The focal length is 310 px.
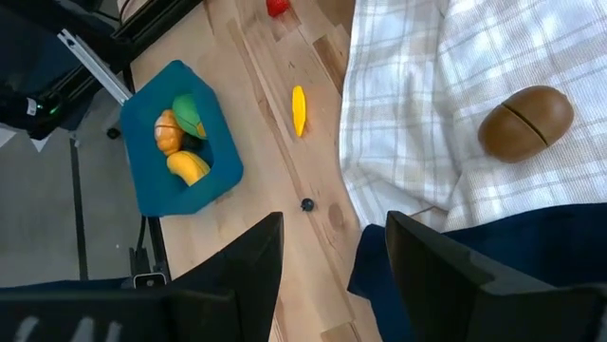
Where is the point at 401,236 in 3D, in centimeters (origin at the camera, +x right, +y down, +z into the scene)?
(2.7, 1.9, 9.0)

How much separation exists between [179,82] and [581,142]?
0.458 meters

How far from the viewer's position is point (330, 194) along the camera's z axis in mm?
349

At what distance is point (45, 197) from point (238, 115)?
247.0cm

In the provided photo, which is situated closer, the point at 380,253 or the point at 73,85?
the point at 380,253

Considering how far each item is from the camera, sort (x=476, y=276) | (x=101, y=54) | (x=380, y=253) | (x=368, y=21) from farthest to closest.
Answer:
(x=101, y=54)
(x=368, y=21)
(x=380, y=253)
(x=476, y=276)

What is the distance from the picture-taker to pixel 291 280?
0.344 metres

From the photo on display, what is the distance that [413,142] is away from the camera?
0.316 m

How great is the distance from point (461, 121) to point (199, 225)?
1.124 feet

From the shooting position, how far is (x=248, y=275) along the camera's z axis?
0.209ft

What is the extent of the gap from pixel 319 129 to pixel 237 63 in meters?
0.183

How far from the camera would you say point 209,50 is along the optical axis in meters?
0.491

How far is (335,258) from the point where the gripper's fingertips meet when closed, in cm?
23.3

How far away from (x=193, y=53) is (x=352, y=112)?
311 mm

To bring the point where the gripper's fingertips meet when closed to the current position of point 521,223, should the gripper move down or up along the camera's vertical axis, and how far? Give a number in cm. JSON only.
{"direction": "down", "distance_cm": 2.2}

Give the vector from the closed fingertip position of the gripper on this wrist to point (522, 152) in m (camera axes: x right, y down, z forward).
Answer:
(0.156, -0.033, 0.129)

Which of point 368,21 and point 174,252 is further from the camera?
point 174,252

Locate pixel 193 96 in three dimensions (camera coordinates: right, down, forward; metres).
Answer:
(-0.146, -0.094, 0.387)

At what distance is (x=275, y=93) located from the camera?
0.414m

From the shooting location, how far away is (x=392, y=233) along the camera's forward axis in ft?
0.321

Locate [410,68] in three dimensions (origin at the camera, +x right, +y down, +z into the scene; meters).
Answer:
(0.110, -0.111, 0.332)

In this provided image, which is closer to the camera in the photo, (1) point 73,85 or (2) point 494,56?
(2) point 494,56

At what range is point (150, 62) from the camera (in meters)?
0.552

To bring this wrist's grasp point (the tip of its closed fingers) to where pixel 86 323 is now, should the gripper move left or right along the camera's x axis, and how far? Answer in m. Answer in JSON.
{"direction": "left", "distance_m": 0.036}

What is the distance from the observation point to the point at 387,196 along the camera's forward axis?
31.7 cm

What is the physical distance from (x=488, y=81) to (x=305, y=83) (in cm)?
20.8

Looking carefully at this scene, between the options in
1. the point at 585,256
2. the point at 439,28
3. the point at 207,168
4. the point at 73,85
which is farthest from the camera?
the point at 73,85
